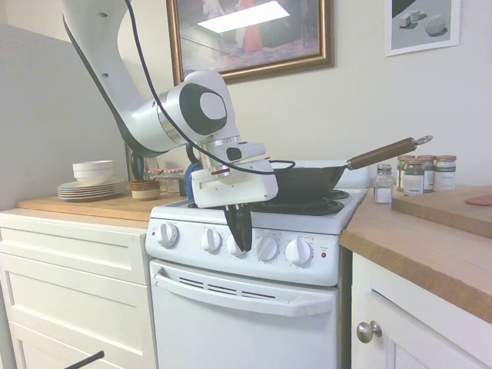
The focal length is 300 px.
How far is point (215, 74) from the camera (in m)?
0.558
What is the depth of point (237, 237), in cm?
60.7
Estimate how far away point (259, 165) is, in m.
0.530
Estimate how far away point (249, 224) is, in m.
0.604
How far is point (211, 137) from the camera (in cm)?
55.0
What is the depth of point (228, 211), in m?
0.607
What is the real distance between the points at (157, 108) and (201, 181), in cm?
19.5
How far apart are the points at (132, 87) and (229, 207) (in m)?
0.279
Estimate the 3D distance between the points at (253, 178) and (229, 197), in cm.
7.3
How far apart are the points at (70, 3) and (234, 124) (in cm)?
30.3
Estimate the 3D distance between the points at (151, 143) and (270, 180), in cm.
21.3
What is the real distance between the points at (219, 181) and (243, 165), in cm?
8.3
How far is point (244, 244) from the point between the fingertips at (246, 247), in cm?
1.8
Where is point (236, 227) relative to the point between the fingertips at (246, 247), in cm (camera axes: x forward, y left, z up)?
-1.0, 2.0, 4.2
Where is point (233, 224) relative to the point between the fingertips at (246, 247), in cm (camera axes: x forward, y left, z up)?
-0.8, 2.6, 4.8
